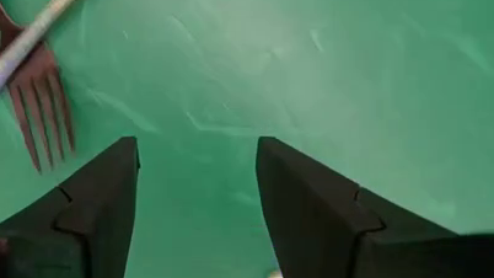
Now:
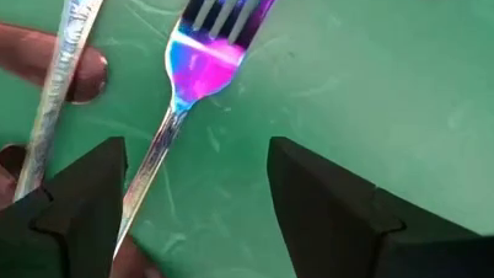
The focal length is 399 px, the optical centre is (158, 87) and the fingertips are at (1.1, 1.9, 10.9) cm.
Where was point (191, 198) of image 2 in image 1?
[98, 32]
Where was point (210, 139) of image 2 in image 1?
out of view
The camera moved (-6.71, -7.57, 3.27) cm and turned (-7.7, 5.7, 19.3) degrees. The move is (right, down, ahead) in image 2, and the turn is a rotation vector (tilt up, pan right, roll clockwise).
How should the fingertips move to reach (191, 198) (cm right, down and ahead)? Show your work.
Match in image 1: (98, 32)
Lens distortion: small
Corrected for the turn = (98, 32) rotated by (7.7, -5.7, -19.3) degrees = (30, 6)
Shift in y = 6 - 198 = -192 px
Pixels from centre = 6 - 87 = -81 px
Depth = (focal length * move down - pixels from centre * move ahead) / shift = (399 * (-7.57) - (-81) * 3.27) / (-192) = (-3020.43 - (-264.87)) / (-192) = -2755.56 / (-192) = 14.4 cm
Right of the camera = (x - centre x) * depth / focal length = (191 - 158) * 14.4 / 399 = 1.2 cm
Down from the camera = (y - centre y) * depth / focal length = (198 - 87) * 14.4 / 399 = 4.0 cm
Offset = (right, down, depth) - fingertips = (1.2, 4.0, 14.4) - (1.1, 1.9, 10.9) = (0.1, 2.1, 3.5) cm
Is that point where the fingertips would close? no
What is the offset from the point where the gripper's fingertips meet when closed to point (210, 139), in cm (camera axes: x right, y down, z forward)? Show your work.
Match in image 1: out of view, so can't triangulate
Depth by eye: about 13.8 cm
Right of the camera = (x - centre x) * depth / focal length = (210 - 158) * 13.8 / 399 = 1.8 cm
Down from the camera = (y - centre y) * depth / focal length = (139 - 87) * 13.8 / 399 = 1.8 cm
Offset = (right, down, depth) - fingertips = (1.8, 1.8, 13.8) - (1.1, 1.9, 10.9) = (0.7, -0.1, 2.9) cm
Is that point where the fingertips would close? no
